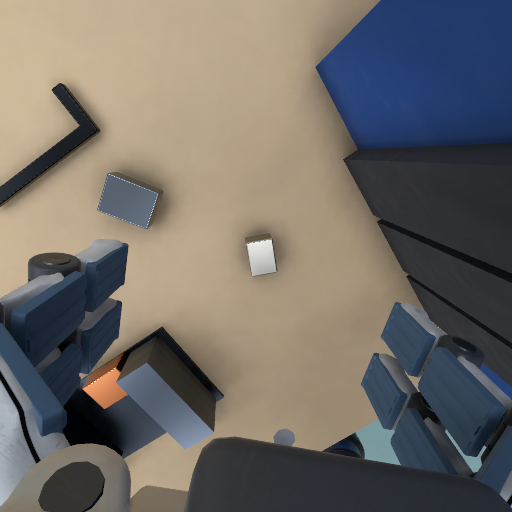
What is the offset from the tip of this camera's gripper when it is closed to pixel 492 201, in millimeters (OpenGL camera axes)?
(133, 60, -29)

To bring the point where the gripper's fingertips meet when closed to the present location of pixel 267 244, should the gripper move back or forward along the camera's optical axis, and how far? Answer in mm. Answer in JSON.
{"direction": "forward", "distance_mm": 219}

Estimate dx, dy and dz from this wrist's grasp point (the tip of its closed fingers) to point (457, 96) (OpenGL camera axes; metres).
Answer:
(0.117, 0.121, -0.035)

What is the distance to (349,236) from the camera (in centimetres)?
39.9

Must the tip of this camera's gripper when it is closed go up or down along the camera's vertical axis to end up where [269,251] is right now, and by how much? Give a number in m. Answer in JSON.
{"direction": "up", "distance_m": 0.035}

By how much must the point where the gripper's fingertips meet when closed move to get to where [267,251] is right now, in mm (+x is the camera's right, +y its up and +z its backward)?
(14, 35, -222)

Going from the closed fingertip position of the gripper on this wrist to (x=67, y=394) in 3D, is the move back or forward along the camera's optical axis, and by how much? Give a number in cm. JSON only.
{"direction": "back", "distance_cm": 3.9}

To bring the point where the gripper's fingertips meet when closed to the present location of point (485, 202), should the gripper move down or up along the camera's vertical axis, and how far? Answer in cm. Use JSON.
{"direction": "up", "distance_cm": 6.0}

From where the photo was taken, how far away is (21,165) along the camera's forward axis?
0.343 meters

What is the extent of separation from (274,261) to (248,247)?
3.6 centimetres

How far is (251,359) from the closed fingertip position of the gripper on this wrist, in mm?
318

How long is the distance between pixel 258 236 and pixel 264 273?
45mm

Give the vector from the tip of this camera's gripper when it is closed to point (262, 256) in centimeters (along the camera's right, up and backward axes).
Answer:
(0.8, 2.9, -22.3)

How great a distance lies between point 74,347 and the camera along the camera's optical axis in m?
0.109

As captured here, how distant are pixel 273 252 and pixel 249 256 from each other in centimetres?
2.9

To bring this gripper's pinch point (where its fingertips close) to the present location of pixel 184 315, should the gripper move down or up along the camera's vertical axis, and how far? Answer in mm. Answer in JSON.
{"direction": "down", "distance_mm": 49}

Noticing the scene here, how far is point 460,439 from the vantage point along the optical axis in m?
0.094

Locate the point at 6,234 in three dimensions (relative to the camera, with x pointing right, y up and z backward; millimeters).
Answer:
(-288, 25, -364)

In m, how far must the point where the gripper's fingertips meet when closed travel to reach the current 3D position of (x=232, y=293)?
0.265

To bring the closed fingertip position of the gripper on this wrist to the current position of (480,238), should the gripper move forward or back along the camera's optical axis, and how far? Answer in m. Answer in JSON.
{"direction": "forward", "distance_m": 0.061}
